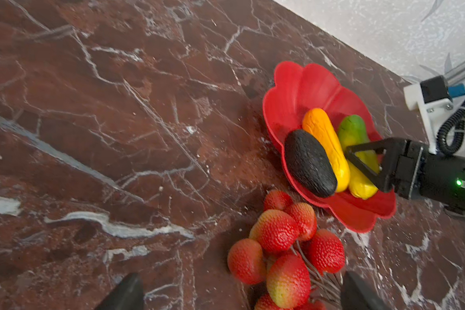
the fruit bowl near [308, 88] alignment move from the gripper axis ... 11.8 cm right, 5.4 cm down
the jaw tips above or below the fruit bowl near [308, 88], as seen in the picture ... below
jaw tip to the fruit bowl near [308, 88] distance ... 39.8 cm
